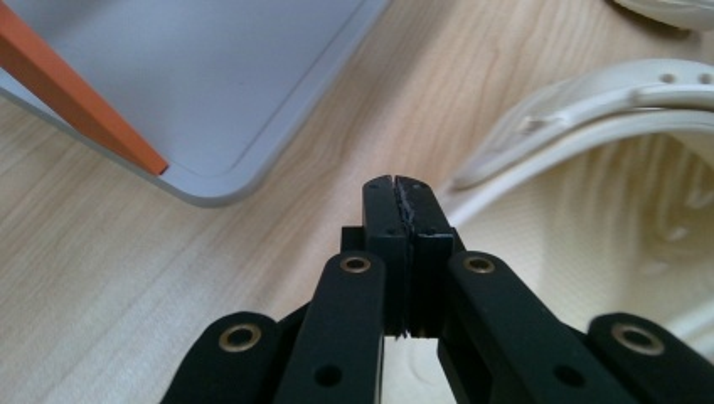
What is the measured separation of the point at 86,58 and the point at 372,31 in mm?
151

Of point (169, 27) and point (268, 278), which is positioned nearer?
point (268, 278)

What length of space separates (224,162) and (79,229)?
62 mm

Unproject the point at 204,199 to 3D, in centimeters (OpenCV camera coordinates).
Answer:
(-6.4, -0.1, 15.2)

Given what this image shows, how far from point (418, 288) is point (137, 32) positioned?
18.1 cm

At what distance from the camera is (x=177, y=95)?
0.548ft

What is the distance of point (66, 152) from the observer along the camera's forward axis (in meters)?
0.154

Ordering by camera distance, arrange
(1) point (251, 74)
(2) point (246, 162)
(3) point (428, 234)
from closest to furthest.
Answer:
(3) point (428, 234)
(2) point (246, 162)
(1) point (251, 74)

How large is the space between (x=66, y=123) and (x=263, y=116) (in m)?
0.081

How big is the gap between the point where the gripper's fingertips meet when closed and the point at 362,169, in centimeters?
7.7

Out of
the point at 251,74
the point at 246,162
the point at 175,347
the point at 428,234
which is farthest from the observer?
the point at 251,74

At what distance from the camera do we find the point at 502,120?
22.0 centimetres

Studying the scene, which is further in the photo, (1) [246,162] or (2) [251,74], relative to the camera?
(2) [251,74]

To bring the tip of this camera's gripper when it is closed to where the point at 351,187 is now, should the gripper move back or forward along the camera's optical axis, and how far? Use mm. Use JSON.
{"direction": "forward", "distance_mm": 69}

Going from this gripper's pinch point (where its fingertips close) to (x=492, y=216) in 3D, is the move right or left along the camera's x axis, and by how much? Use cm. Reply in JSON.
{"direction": "right", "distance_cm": 6.0}

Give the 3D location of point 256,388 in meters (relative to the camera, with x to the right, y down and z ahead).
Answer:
(-0.014, 0.026, 0.051)

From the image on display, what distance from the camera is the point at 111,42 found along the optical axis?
16.9 cm

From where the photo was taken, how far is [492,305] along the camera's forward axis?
0.207 feet

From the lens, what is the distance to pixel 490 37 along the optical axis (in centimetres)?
24.9

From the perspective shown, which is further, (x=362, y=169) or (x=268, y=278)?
(x=362, y=169)

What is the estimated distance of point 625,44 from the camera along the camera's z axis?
0.935 ft

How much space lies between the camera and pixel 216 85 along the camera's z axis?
174 millimetres

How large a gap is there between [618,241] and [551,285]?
5.4 centimetres

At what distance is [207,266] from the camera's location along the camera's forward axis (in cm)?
15.1

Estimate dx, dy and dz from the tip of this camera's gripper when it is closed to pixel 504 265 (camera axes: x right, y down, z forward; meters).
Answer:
(0.021, 0.011, -0.036)

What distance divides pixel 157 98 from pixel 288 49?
2.75 inches

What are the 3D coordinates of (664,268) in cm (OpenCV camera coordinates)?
(16.8, 3.6, 19.8)
